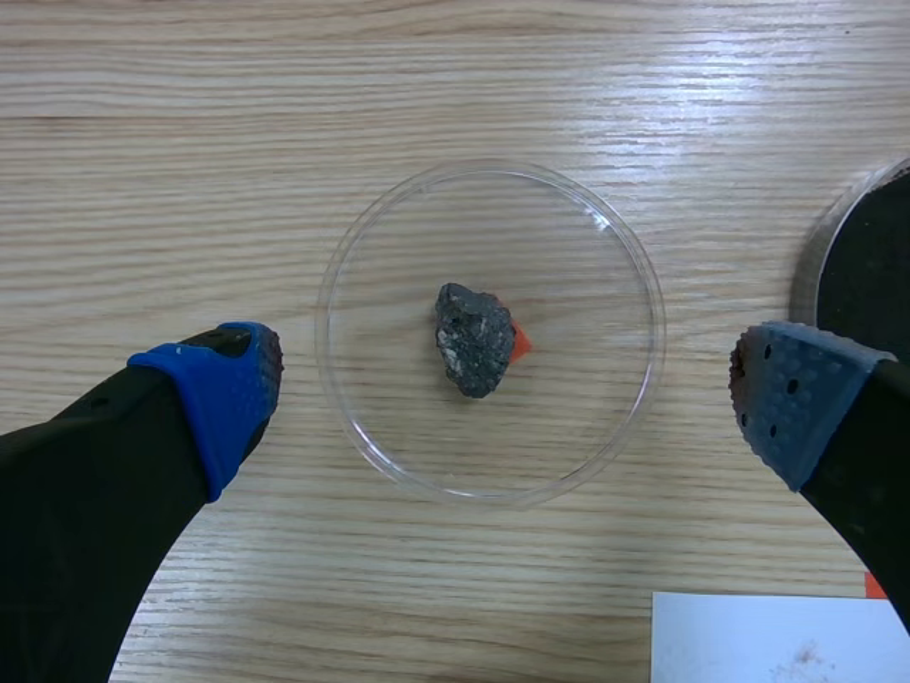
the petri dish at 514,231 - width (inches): 3.8
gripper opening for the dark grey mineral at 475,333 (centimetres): 2.0
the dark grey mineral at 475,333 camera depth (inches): 5.6
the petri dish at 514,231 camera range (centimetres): 15.3
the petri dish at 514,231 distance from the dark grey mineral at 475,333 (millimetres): 32
